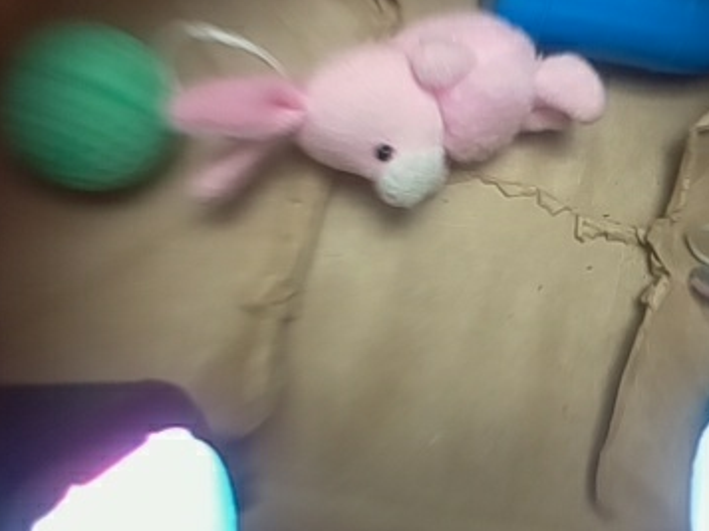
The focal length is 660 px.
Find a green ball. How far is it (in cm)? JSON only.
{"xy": [84, 86], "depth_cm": 18.2}
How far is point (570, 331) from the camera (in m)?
0.222
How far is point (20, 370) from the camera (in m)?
0.199
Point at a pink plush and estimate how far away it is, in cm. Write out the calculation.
Pixel: (402, 120)
Edges: (199, 175), (588, 64)
Apparent size = sqrt((588 - 199)^2 + (175 - 64)^2) = 405 px
Physical size ≈ 12.1 cm
Distance = focal length * physical size / apparent size = 660 * 12.1 / 405 = 19.7 cm
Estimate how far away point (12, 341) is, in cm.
19.9
